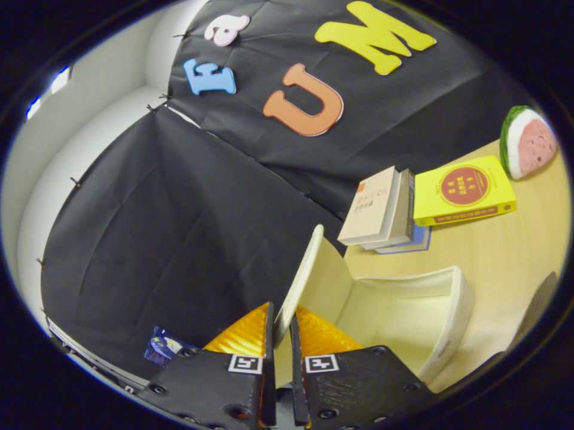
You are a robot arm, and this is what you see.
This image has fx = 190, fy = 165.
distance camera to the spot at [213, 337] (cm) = 72.4
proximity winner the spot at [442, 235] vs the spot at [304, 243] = spot at [442, 235]
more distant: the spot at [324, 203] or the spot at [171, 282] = spot at [324, 203]
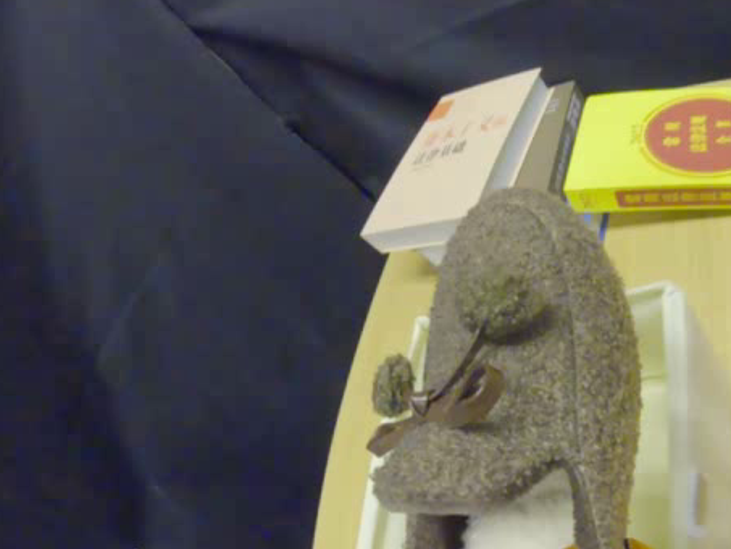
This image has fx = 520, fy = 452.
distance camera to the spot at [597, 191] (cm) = 46.1
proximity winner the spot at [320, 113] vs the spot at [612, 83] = spot at [612, 83]
